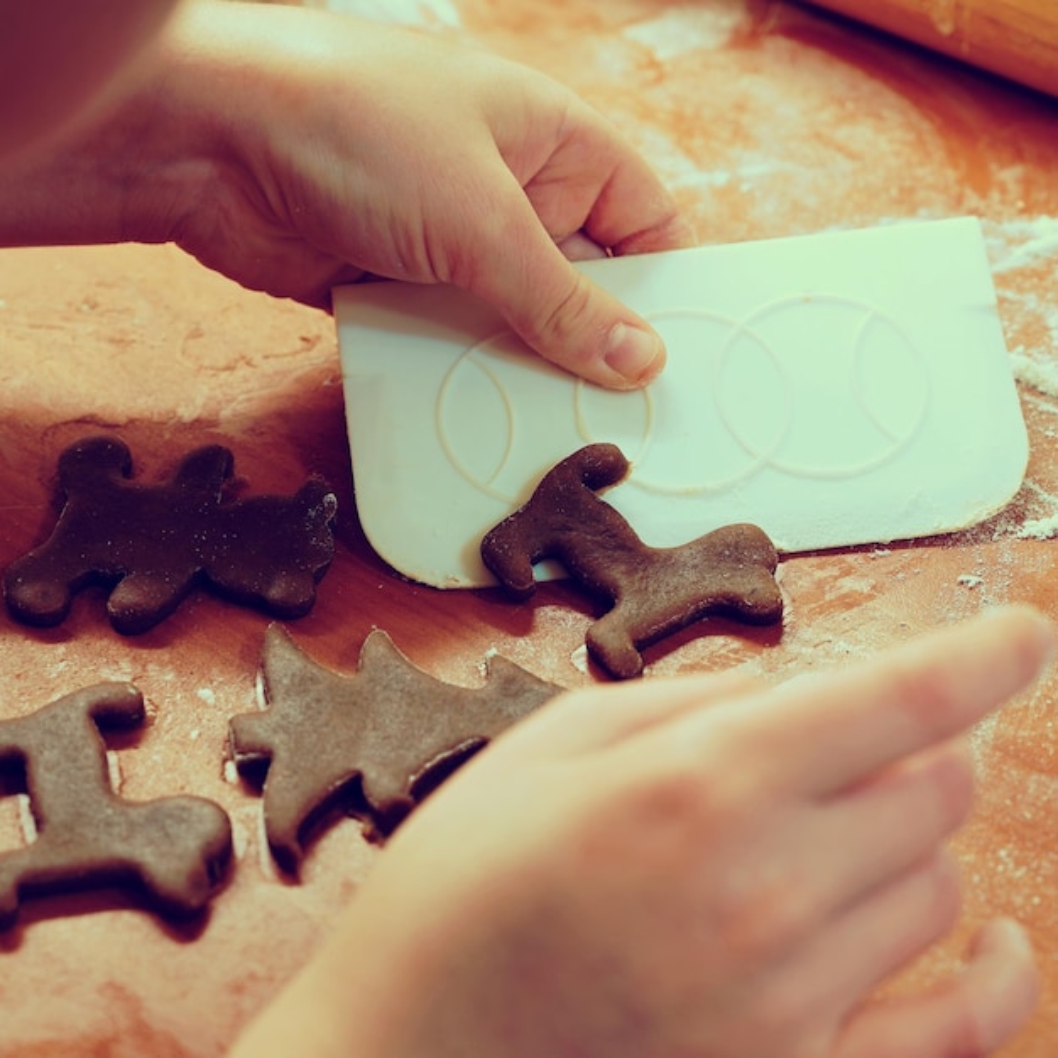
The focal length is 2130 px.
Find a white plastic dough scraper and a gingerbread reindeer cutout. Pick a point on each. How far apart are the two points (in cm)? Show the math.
White plastic dough scraper: pixel (725, 411), depth ≈ 45.8 cm
Gingerbread reindeer cutout: pixel (631, 563), depth ≈ 43.4 cm
Offset in the image plane ≈ 3.9 cm
Depth offset = 45.8 - 43.4 = 2.4 cm
Total distance = √(offset in the image plane² + depth offset²) = √(3.9² + 2.4²) = 4.6 cm
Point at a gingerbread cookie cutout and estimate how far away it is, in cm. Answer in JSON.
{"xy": [365, 734], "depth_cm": 40.3}
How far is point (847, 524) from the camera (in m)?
0.447
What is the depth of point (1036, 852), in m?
0.393
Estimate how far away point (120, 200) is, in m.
0.472
